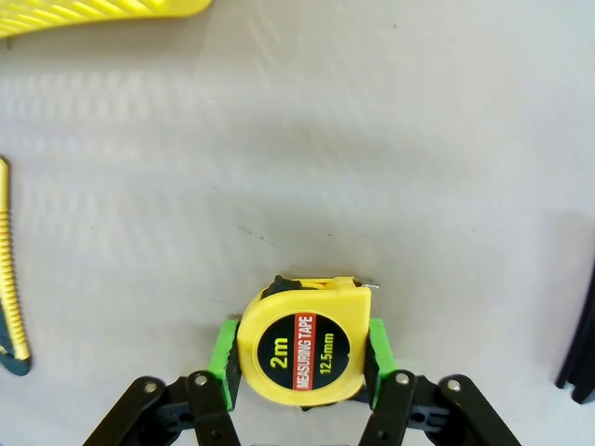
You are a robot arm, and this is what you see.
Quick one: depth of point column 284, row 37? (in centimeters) about 13.1 cm
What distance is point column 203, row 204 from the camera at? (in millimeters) about 146 mm
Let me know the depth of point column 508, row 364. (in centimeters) about 16.7 cm
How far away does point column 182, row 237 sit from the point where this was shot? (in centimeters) about 14.9 cm
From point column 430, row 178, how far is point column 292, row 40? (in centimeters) about 8.8 cm
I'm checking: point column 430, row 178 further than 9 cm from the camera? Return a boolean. true
